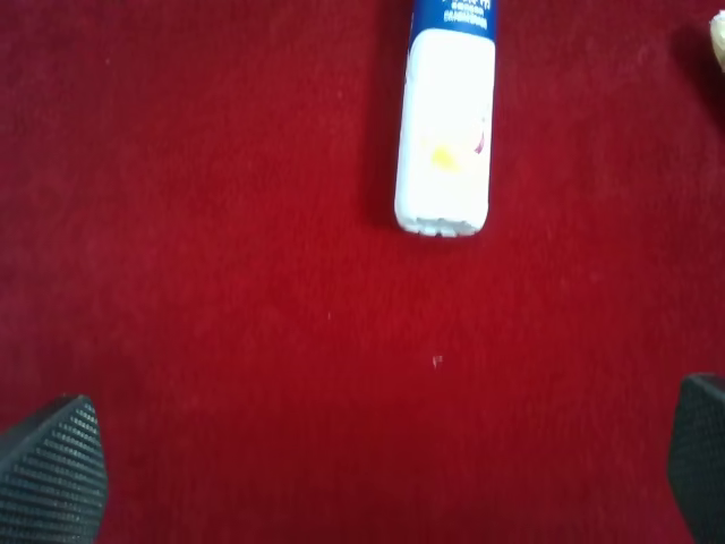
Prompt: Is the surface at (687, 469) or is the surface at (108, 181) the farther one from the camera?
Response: the surface at (108, 181)

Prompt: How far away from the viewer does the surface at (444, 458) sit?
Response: roughly 37.4cm

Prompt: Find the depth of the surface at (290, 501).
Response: roughly 37.4cm

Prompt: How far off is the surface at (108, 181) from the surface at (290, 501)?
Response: roughly 20.9cm

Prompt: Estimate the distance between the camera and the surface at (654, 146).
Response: roughly 39.5cm

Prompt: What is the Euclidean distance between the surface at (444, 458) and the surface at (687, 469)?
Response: roughly 26.8cm

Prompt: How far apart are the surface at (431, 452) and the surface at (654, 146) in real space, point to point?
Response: roughly 21.3cm

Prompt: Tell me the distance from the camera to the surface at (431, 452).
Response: roughly 37.5cm

